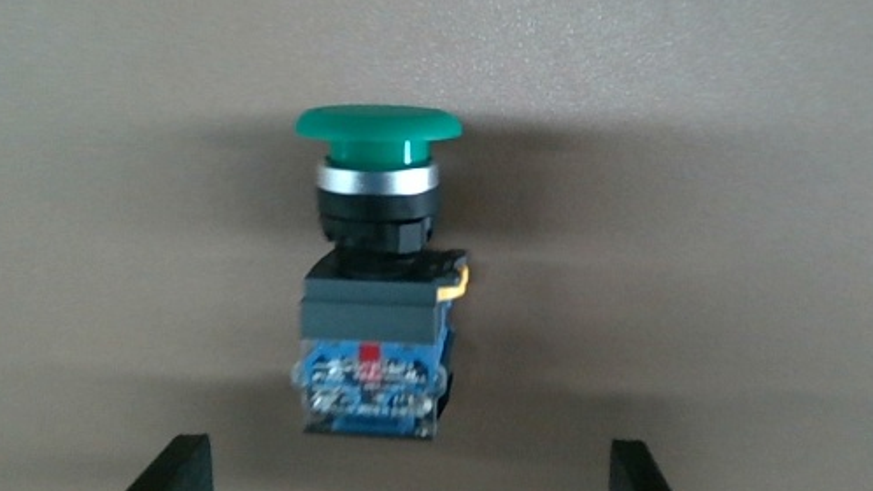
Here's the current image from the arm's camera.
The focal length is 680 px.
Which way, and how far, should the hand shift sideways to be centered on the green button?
0.4 inches to the left
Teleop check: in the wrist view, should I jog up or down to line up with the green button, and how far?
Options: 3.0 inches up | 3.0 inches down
3.0 inches up
